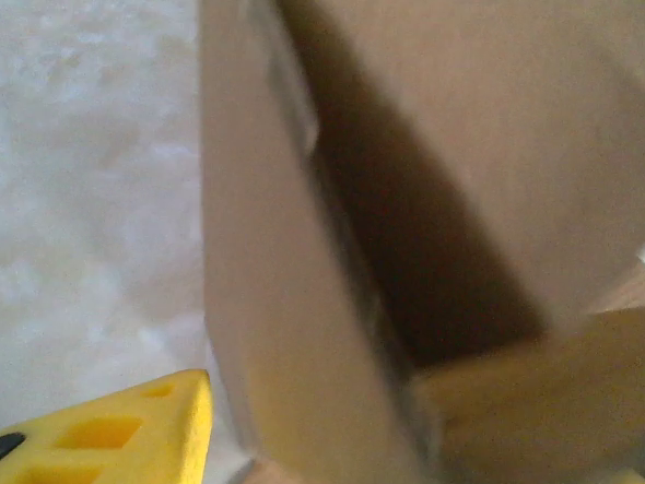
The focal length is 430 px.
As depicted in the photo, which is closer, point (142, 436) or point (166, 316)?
point (142, 436)

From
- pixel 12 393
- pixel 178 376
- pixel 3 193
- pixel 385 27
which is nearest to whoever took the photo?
pixel 385 27

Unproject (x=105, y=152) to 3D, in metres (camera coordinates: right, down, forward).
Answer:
(-0.099, -0.041, 0.191)

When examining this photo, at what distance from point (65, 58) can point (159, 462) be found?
0.218m

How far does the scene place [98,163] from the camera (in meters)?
0.188

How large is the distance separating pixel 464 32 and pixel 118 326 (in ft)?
0.511

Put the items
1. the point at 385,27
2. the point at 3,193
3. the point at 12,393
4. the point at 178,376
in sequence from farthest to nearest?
the point at 3,193 → the point at 12,393 → the point at 178,376 → the point at 385,27

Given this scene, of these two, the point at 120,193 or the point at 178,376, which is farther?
the point at 120,193

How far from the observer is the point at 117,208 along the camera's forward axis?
181mm

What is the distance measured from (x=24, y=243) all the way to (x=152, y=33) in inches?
5.23

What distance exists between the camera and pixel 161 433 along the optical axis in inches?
2.57

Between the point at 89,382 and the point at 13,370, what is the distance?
2.6 cm

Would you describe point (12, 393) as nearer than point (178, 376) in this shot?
No

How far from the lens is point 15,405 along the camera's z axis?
142 millimetres

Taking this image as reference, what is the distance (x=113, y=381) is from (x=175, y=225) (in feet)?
0.219

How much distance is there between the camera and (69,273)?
6.47 inches

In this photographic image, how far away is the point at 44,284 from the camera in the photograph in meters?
0.161

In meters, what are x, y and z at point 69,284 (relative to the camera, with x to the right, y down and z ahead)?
(-0.098, 0.017, 0.163)

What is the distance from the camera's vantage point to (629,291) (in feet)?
0.730

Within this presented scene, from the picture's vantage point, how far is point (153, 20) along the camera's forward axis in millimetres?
233

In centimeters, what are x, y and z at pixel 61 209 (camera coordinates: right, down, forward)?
(-10.9, -1.4, 17.5)

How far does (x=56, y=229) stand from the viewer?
0.171 metres
